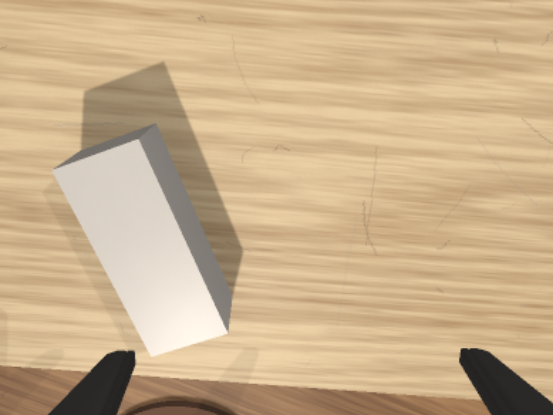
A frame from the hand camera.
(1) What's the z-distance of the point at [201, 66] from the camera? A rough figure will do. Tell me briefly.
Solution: 7 in, roughly.
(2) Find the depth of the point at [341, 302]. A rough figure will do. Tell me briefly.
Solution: About 9 in.
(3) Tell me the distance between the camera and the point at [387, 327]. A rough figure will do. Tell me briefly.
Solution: It's roughly 10 in from the lens.
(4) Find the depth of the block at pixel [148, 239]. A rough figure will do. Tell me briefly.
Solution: I'd say 7 in.
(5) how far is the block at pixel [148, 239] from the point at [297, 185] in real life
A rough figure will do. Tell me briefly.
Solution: Around 3 in, point to point.
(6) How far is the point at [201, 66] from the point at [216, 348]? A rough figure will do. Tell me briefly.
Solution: ~6 in
